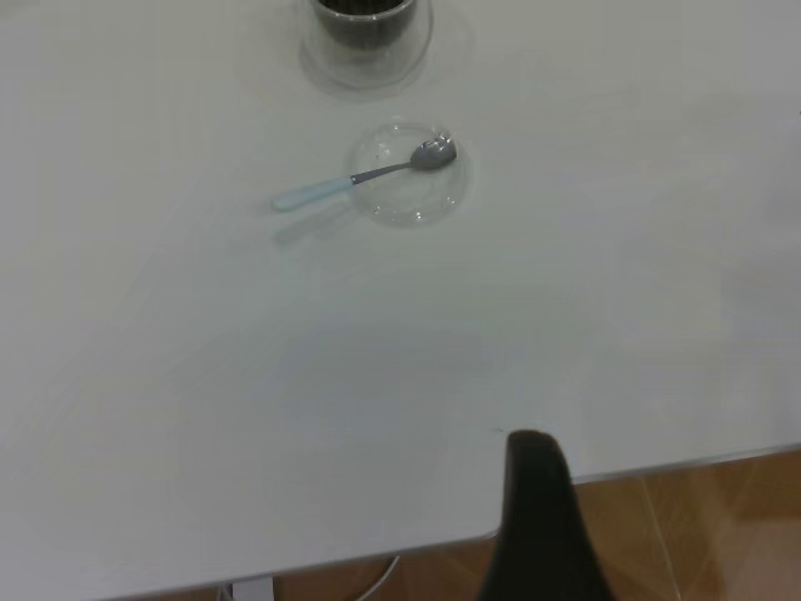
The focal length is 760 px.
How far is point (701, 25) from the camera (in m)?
0.625
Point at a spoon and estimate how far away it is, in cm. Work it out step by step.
Pixel: (434, 153)
Opposite edges: (280, 211), (455, 145)
Size in pixels = √((455 − 280)² + (211 − 145)²) = 187 px
Actual size ≈ 13.7 cm
Distance from the camera = focal length × actual size ÷ size in pixels = 760 × 13.7 ÷ 187 = 55.7 cm
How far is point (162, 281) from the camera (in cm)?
52.5
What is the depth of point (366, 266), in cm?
53.1
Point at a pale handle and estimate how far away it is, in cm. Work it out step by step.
Pixel: (288, 200)
Opposite edges: (271, 206), (352, 183)
Size in pixels = √((352 − 271)² + (206 − 183)²) = 84 px
Actual size ≈ 6.0 cm
Distance from the camera = focal length × actual size ÷ size in pixels = 760 × 6.0 ÷ 84 = 54.3 cm
